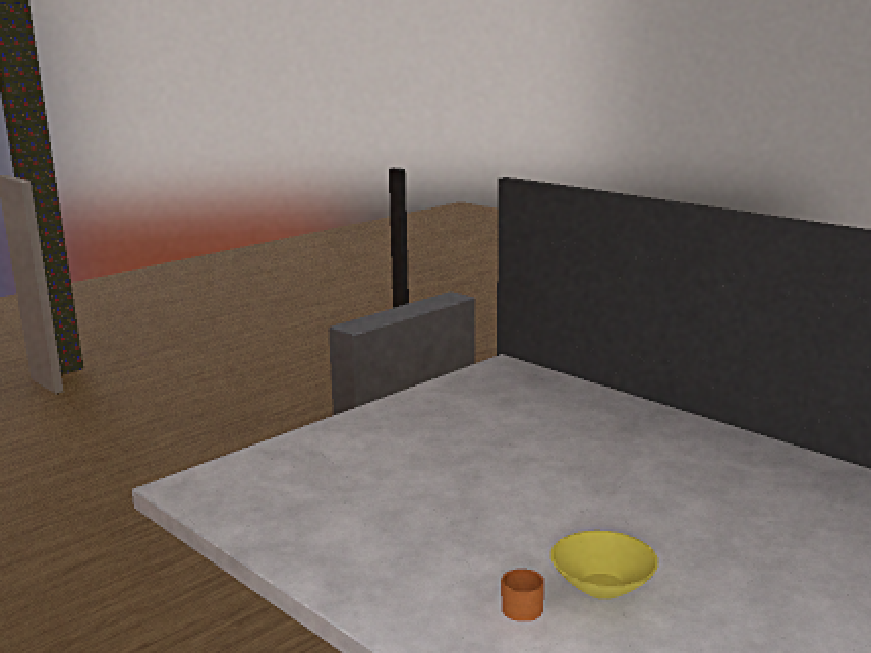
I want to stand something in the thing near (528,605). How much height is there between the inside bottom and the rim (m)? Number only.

0.030

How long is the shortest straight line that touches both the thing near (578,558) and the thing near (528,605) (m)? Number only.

0.018

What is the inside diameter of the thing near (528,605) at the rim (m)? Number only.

0.039

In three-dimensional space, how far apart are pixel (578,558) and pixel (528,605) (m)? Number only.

0.109

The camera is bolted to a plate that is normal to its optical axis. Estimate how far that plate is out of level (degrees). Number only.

72

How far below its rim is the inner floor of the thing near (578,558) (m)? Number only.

0.033

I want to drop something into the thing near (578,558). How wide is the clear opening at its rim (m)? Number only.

0.105

